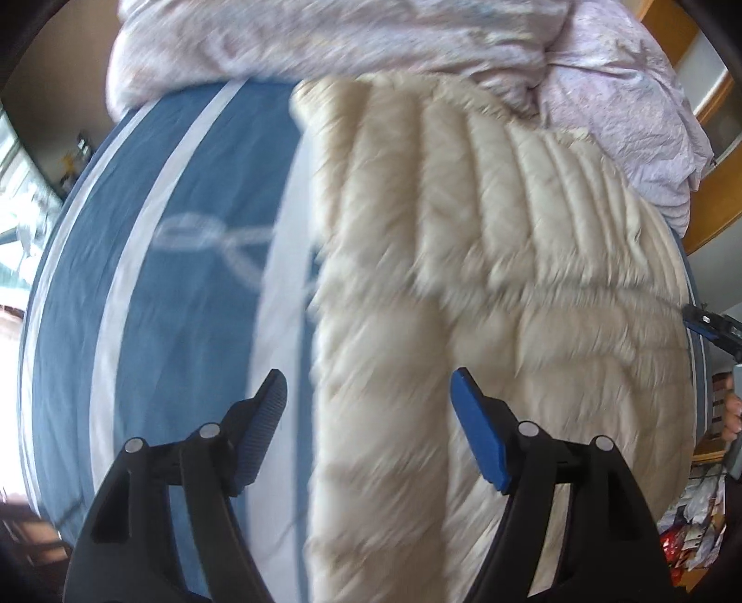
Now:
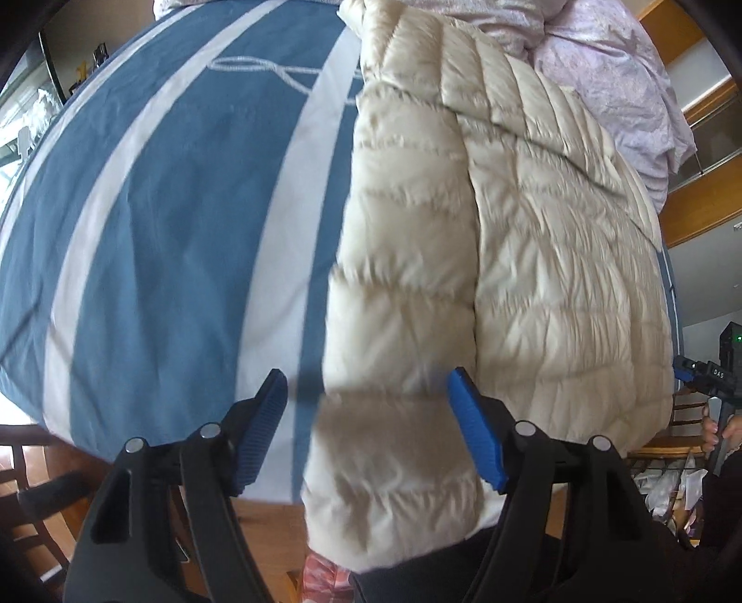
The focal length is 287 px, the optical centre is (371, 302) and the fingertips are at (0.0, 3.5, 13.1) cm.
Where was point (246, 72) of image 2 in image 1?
[190, 252]
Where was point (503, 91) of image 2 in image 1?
[508, 216]
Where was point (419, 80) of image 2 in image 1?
[387, 262]
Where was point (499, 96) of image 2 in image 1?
[502, 228]
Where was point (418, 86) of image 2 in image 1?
[384, 276]
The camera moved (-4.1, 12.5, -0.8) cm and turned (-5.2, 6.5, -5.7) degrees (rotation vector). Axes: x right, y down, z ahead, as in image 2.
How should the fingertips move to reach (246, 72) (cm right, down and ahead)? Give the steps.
Match in image 1: (190, 252)
Lens distortion: too large to triangulate
Depth ≈ 14.6 cm
Right of the camera ≈ -9.3 cm
Down from the camera ≈ -17.1 cm
Offset = (right, down, depth) − fingertips = (-9.3, -17.1, 14.6) − (0.0, 3.5, 13.1) = (-9.3, -20.6, 1.5) cm
Between the fingers? no
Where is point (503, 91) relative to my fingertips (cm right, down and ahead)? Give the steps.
Match in image 1: (508, 216)
Lens distortion: too large to triangulate
Depth ≈ 18.3 cm
Right of the camera ≈ 11.8 cm
Down from the camera ≈ -18.7 cm
Offset = (right, down, depth) − fingertips = (11.8, -18.7, 18.3) − (0.0, 3.5, 13.1) = (11.8, -22.2, 5.2) cm
Between the fingers? no
